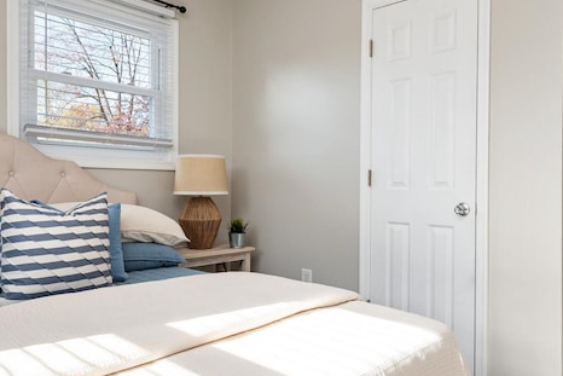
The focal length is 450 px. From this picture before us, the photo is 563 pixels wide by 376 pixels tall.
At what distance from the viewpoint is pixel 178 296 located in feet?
5.11

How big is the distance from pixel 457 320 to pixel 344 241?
32.7 inches

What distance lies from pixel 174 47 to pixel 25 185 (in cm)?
139

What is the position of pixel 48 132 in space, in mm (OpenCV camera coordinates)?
(-1346, -322, 2620)

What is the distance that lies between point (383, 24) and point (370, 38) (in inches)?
4.3

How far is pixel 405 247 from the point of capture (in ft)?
8.33

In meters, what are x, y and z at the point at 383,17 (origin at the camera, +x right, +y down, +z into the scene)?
(0.60, -1.01, 2.62)

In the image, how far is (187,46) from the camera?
329cm

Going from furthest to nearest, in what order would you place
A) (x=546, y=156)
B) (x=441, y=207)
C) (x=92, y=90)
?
(x=92, y=90) → (x=441, y=207) → (x=546, y=156)

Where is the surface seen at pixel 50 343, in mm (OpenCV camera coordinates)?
(-557, 376, 1091)

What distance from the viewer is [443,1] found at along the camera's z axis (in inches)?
92.6

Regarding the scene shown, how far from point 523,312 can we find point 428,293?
49cm

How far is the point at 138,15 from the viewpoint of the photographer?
9.90 ft

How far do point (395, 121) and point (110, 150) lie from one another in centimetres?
185

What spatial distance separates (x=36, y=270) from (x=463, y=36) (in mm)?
2220

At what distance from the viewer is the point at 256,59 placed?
134 inches

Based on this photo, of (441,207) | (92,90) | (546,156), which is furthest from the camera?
(92,90)

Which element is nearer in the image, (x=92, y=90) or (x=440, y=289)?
(x=440, y=289)

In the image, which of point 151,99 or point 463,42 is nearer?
point 463,42

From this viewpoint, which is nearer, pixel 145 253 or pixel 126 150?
pixel 145 253

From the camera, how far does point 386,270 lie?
8.64 ft

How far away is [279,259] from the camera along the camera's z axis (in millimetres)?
3251

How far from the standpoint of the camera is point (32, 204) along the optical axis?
1.82 m
